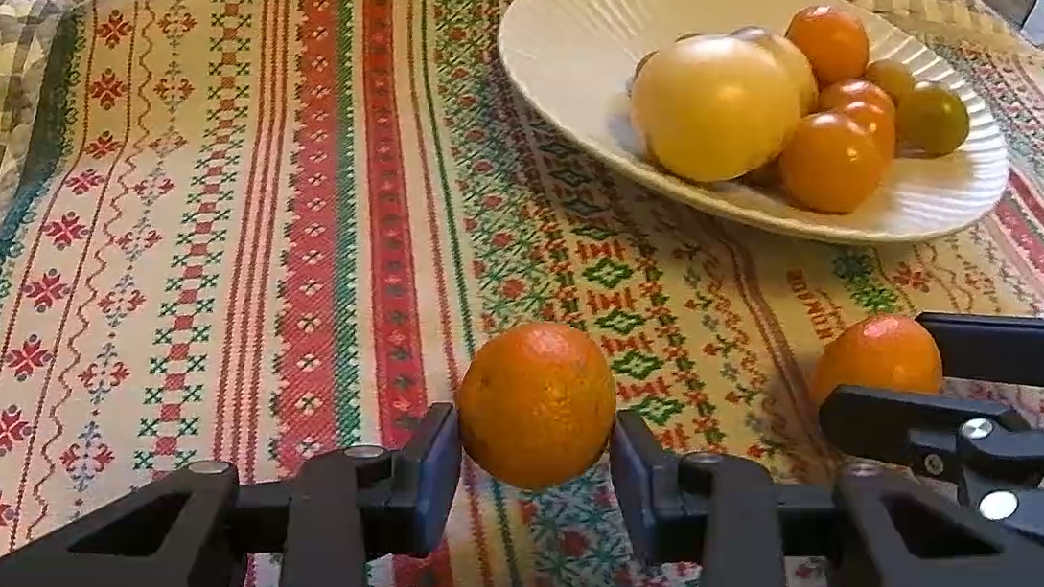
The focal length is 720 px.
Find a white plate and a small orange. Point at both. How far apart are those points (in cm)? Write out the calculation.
White plate: pixel (573, 37), depth ~ 29.4 cm
Small orange: pixel (536, 392), depth ~ 14.2 cm
Difference across the image ~ 12.2 cm
Depth difference = 29.4 - 14.2 = 15.2 cm
Total distance = sqrt(difference across the image**2 + depth difference**2) = sqrt(12.2**2 + 15.2**2) = 19.5 cm
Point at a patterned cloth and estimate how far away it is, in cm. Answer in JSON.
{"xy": [286, 202], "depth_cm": 25.5}
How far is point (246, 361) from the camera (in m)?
0.200
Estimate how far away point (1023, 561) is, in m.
0.060
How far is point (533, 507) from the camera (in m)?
0.175
